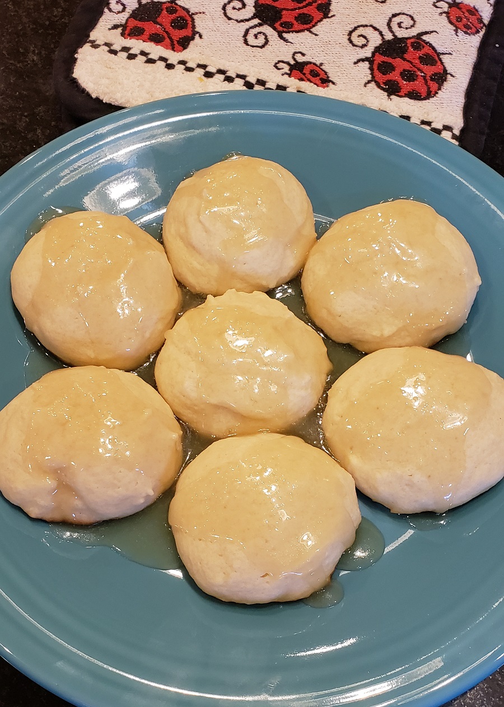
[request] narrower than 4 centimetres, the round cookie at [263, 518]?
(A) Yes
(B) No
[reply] B
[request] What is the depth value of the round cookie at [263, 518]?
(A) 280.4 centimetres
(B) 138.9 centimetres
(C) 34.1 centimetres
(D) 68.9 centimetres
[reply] C
